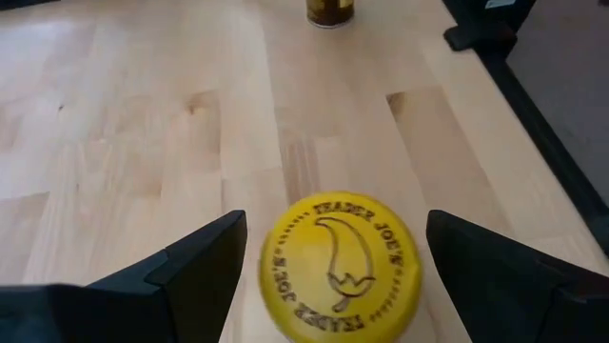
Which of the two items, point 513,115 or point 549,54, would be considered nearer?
point 513,115

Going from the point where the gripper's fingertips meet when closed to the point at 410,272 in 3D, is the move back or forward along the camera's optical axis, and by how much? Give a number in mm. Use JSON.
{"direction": "back", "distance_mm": 24}

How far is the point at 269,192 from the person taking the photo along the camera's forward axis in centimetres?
22.4

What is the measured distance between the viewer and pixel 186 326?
66 mm

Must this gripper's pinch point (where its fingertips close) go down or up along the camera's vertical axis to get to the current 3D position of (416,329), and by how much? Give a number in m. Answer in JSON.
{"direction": "down", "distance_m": 0.068}

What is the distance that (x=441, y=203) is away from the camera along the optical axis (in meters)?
0.208

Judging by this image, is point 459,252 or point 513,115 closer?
point 459,252

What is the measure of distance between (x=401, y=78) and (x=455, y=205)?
12.2 cm

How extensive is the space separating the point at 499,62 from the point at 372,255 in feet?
0.859

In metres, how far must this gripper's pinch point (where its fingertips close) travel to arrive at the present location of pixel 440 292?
0.111

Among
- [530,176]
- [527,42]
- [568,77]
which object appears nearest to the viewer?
[530,176]

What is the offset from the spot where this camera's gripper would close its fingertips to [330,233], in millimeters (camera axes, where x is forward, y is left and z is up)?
(-17, 3, 1)

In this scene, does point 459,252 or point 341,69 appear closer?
point 459,252

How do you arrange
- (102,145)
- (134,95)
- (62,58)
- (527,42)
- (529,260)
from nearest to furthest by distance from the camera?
(529,260), (102,145), (134,95), (62,58), (527,42)

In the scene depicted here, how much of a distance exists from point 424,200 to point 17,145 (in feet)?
1.129

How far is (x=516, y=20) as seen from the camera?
0.494 meters

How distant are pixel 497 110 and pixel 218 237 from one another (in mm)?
245

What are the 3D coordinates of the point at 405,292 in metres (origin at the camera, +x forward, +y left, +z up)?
(0.083, -0.027, -0.032)

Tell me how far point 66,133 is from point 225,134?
0.148 metres

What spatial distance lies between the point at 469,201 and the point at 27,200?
0.332 meters

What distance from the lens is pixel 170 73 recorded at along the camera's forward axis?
0.297 m

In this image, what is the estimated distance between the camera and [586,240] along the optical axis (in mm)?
187

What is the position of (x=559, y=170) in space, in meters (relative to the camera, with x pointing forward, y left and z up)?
(0.212, -0.176, 0.003)

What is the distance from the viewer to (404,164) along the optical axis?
0.739 feet

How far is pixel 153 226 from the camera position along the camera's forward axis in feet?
0.720

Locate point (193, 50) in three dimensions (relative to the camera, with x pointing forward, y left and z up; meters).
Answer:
(0.312, 0.115, 0.127)

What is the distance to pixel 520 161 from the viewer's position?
0.218 metres
